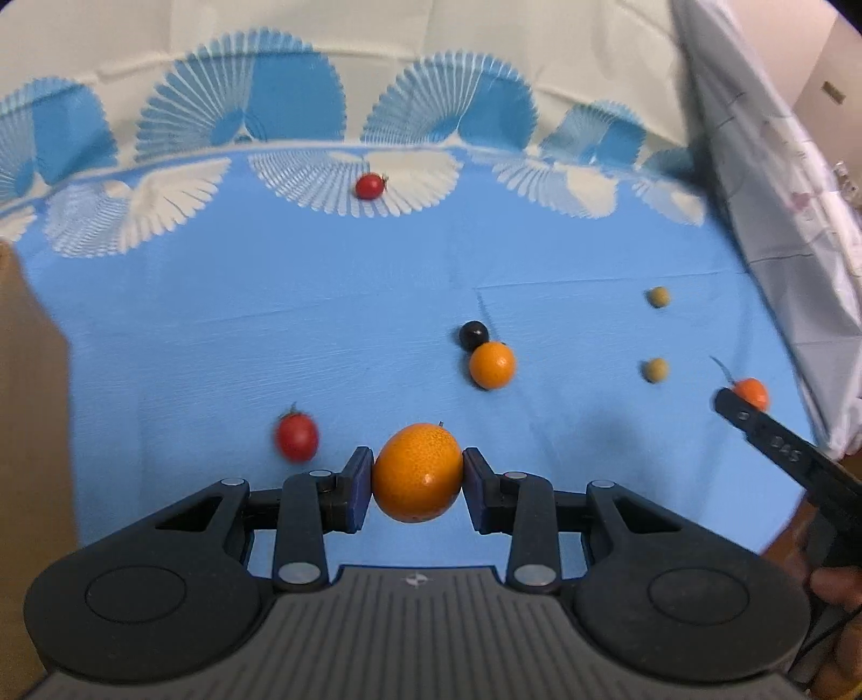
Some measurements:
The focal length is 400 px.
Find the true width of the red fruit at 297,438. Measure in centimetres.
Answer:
3.3 cm.
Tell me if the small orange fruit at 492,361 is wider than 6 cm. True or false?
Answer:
False.
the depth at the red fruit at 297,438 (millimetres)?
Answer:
255 mm.
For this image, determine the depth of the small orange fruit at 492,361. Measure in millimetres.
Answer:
314 mm.
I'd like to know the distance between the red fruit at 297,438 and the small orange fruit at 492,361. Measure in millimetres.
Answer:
159 mm.
